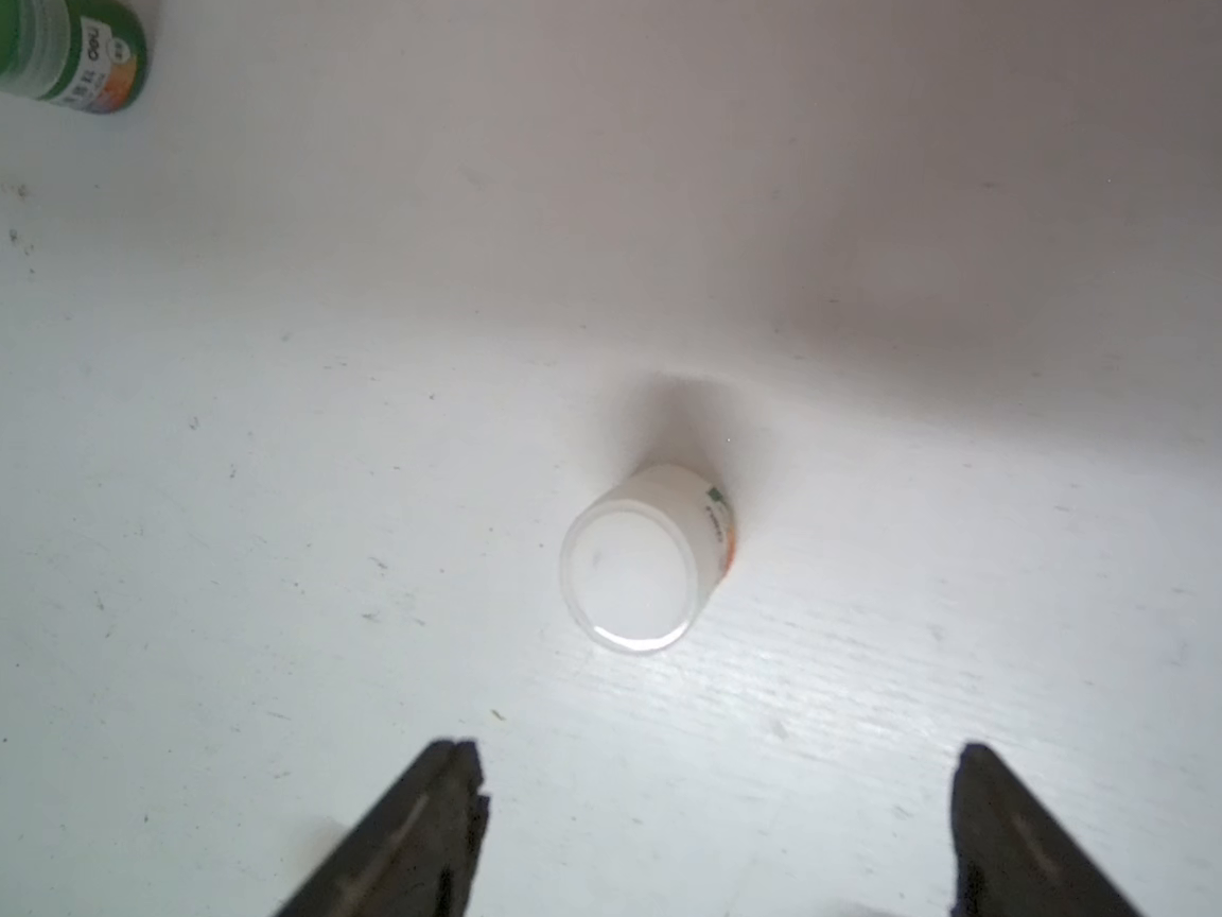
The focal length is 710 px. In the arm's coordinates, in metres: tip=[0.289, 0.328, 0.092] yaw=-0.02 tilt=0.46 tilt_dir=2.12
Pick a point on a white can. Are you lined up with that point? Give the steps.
White can: at (648, 549)
Where the gripper would land: (789, 560)
Offset right in the picture ~ -0.026 m
Offset up in the picture ~ 0.010 m
Picture right, in the arm's axes = (cos(yaw), sin(yaw)) = (cos(-0.02), sin(-0.02)) = (1.000, -0.020)
Picture up, in the arm's axes = (-sin(yaw), cos(yaw)) = (0.020, 1.000)
Move = offset right * picture right + offset up * picture up = -0.026 * (1.000, -0.020) + 0.010 * (0.020, 1.000) = (-0.026, 0.011) m
New position = tip + move = (0.289, 0.328) + (-0.026, 0.011) = (0.263, 0.339) m
Distance to move = sqrt((-0.026)**2 + 0.011**2) = 0.028 m
Lined up (within 0.02 m)? 0.028 >= 0.02, so no
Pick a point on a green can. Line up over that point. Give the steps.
Green can: at (40, 36)
Where the gripper would land: (789, 560)
Offset right in the picture ~ -0.202 m
Offset up in the picture ~ 0.127 m
Picture right, in the arm's axes = (cos(yaw), sin(yaw)) = (cos(-0.02), sin(-0.02)) = (1.000, -0.020)
Picture up, in the arm's axes = (-sin(yaw), cos(yaw)) = (0.020, 1.000)
Move = offset right * picture right + offset up * picture up = -0.202 * (1.000, -0.020) + 0.127 * (0.020, 1.000) = (-0.199, 0.131) m
New position = tip + move = (0.289, 0.328) + (-0.199, 0.131) = (0.090, 0.459) m
Distance to move = sqrt((-0.199)**2 + 0.131**2) = 0.238 m
Lined up before the move (within 0.02 m)? 0.238 >= 0.02, so no
